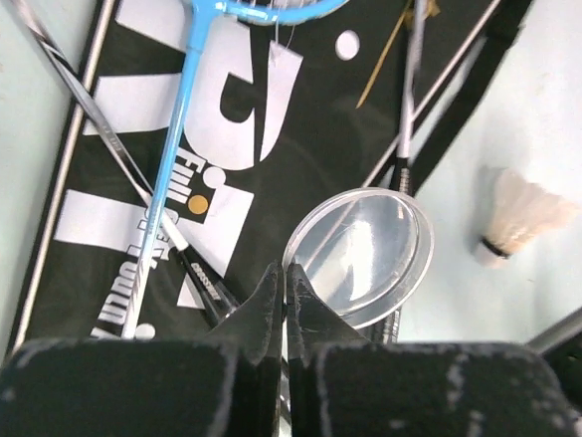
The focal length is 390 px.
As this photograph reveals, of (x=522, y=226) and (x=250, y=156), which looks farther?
(x=522, y=226)

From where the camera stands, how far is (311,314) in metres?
0.093

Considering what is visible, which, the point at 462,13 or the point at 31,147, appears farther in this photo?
the point at 462,13

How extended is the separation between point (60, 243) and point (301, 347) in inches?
7.33

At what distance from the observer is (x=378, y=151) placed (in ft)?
0.896

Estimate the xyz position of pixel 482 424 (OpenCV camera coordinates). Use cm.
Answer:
(1.5, 1.6, 3.0)

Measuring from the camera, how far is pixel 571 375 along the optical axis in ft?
1.423

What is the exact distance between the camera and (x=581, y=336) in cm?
45.8

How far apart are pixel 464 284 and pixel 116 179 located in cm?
30.8

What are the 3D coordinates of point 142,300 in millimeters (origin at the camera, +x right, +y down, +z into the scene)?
(-89, 49, 232)

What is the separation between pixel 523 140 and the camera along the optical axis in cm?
34.2

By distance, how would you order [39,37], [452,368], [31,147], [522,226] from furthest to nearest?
[522,226] → [31,147] → [39,37] → [452,368]

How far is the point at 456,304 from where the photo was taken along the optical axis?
36.3 cm

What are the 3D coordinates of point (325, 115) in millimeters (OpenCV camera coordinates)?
(22, -66, 251)

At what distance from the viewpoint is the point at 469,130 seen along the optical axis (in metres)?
0.314

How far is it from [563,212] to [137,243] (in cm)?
31.1

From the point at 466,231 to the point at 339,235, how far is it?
22.5cm

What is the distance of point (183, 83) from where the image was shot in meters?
0.204

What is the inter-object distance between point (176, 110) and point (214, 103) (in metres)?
0.024

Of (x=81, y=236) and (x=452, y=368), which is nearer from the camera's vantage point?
(x=452, y=368)

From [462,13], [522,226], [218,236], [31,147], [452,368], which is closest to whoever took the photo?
[452,368]

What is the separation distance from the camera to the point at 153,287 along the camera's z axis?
0.234m

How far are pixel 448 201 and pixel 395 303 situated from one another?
0.611 feet
